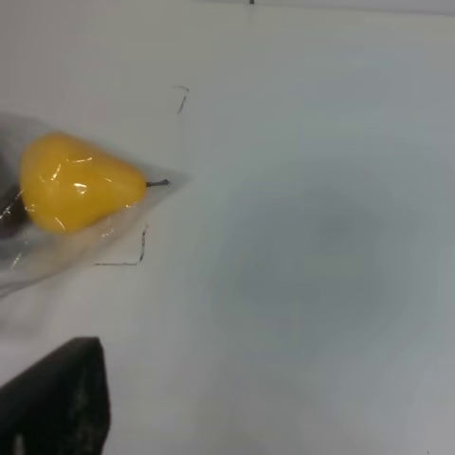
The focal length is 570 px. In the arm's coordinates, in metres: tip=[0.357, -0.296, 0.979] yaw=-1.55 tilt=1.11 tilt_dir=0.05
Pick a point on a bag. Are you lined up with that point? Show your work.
Bag: at (57, 248)
Going straight down, the gripper lands: below the picture
Error right in the picture ≈ -0.216 m
Error up in the picture ≈ 0.242 m
Picture right, in the arm's axes = (cos(yaw), sin(yaw)) = (cos(-1.55), sin(-1.55)) = (0.021, -1.000)
Picture up, in the arm's axes = (-sin(yaw), cos(yaw)) = (1.000, 0.021)
Move = error right · picture right + error up · picture up = -0.216 · (0.021, -1.000) + 0.242 · (1.000, 0.021) = (0.237, 0.221) m
New position = tip + move = (0.357, -0.296) + (0.237, 0.221) = (0.594, -0.075) m
Length of the move = √(0.237² + 0.221²) = 0.324 m
Lined up (within 0.02 m)? 0.324 ≥ 0.02, so no
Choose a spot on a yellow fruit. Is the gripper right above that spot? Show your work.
Yellow fruit: at (76, 182)
Going straight down, the gripper lands: below the picture
Error right in the picture ≈ -0.187 m
Error up in the picture ≈ 0.263 m
Picture right, in the arm's axes = (cos(yaw), sin(yaw)) = (cos(-1.55), sin(-1.55)) = (0.021, -1.000)
Picture up, in the arm's axes = (-sin(yaw), cos(yaw)) = (1.000, 0.021)
Move = error right · picture right + error up · picture up = -0.187 · (0.021, -1.000) + 0.263 · (1.000, 0.021) = (0.259, 0.193) m
New position = tip + move = (0.357, -0.296) + (0.259, 0.193) = (0.616, -0.103) m
Length of the move = √(0.259² + 0.193²) = 0.323 m
Lined up (within 0.02 m)? 0.323 ≥ 0.02, so no
